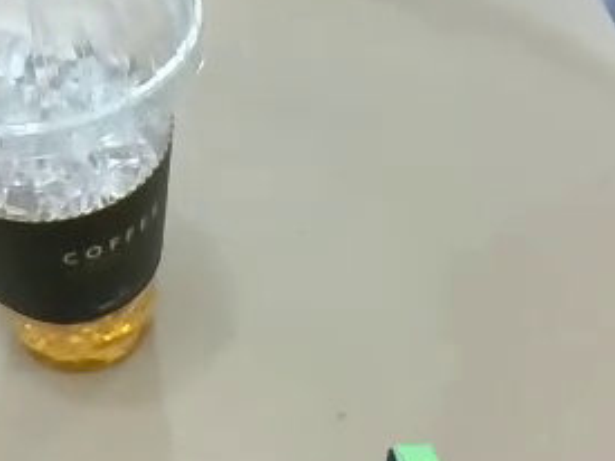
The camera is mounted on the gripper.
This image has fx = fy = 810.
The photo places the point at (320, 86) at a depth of 41.4 cm.
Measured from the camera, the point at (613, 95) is 44.0 cm away.
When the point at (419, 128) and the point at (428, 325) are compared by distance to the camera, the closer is the point at (428, 325).
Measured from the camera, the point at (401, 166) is 38.4 cm away.
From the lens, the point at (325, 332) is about 32.3 cm away.
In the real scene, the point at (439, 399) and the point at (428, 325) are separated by 3.4 cm, point to point.
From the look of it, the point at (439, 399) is 31.0 cm from the camera.
